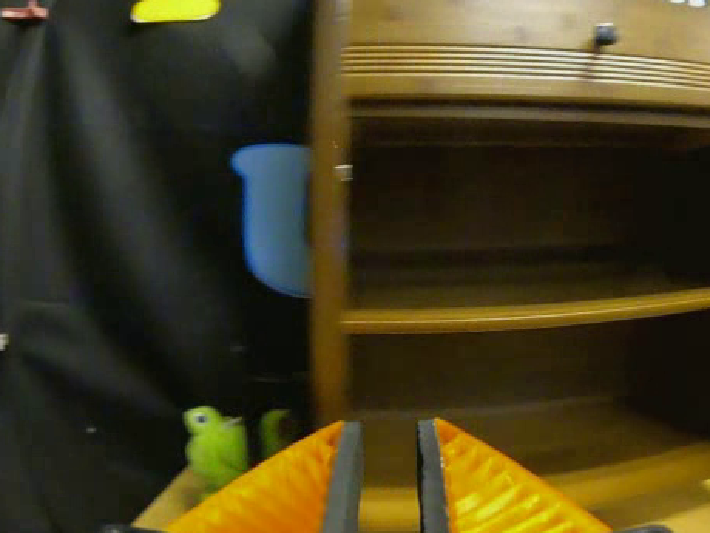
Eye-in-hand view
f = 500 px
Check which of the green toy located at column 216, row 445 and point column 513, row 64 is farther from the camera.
the green toy located at column 216, row 445

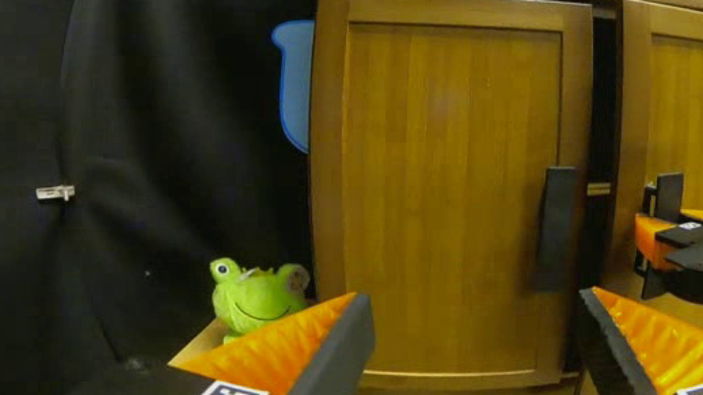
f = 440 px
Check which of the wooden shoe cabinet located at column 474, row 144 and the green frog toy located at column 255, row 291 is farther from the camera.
the green frog toy

